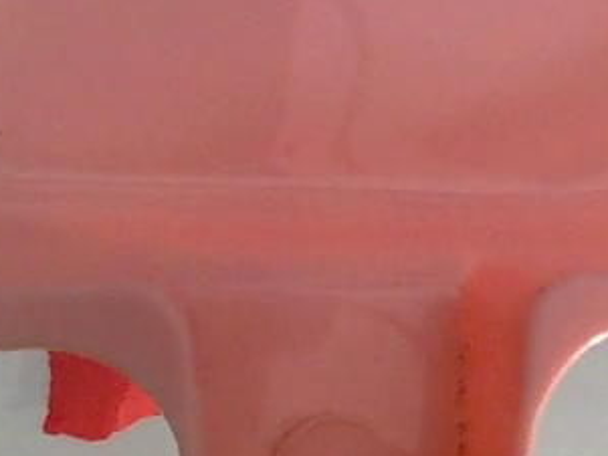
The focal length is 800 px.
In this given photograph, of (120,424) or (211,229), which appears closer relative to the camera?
(211,229)

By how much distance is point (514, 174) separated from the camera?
0.087m

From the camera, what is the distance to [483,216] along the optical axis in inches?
3.07

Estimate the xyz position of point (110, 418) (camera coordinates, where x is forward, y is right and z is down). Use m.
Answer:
(0.264, -0.065, 0.064)

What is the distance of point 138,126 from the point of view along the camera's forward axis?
0.276ft

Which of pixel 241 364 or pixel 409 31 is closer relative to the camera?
pixel 241 364

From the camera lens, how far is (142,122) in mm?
84

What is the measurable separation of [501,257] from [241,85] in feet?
0.113

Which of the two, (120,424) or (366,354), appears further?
(120,424)

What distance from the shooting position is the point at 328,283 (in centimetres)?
6.1

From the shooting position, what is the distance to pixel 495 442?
0.196 feet

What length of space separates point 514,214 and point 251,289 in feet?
0.105

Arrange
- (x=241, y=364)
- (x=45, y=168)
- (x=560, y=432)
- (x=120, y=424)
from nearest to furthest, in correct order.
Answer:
(x=241, y=364)
(x=45, y=168)
(x=120, y=424)
(x=560, y=432)

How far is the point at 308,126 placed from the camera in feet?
0.283

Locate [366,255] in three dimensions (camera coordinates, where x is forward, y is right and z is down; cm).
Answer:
(6.6, 0.5, 0.2)

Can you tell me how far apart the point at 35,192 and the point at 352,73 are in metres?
0.035

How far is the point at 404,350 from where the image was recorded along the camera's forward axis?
61 millimetres

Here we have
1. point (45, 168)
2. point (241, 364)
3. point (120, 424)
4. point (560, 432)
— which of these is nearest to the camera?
point (241, 364)

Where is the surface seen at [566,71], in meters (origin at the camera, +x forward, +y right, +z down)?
(0.089, 0.029, -0.017)

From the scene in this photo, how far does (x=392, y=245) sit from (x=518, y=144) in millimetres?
26

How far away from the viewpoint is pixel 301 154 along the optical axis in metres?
0.086
